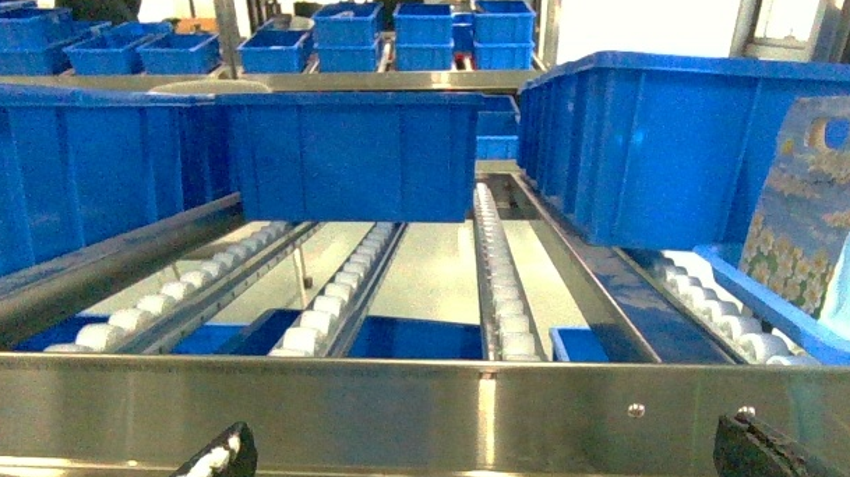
1. How far in front of the end effector tip, along its axis, is the blue tray seen at (818, 341) (cm)? Digits only.
18.4
2. What's the left-right separation from the fingertips to the blue tray seen at (818, 341) (cm)? Digits only. Count right as positive.
20.0
